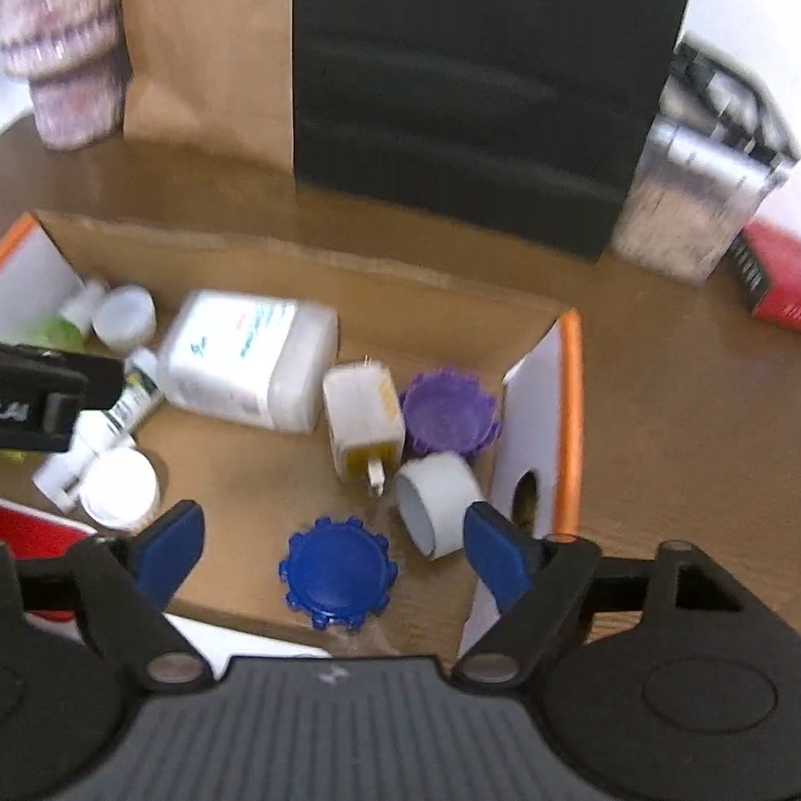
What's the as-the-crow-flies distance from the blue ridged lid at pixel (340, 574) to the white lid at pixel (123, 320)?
20.0 centimeters

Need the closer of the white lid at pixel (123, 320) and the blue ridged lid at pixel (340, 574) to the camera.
the blue ridged lid

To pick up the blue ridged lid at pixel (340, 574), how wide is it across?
5.4 centimeters

